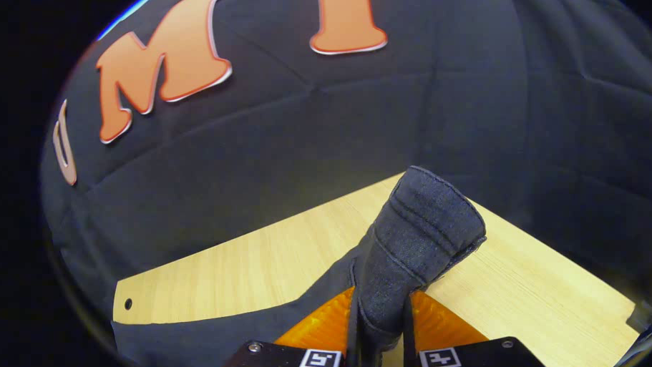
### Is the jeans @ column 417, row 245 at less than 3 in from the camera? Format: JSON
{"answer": false}

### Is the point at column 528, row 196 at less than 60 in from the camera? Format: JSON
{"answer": true}

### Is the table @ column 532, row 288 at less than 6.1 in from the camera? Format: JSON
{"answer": false}

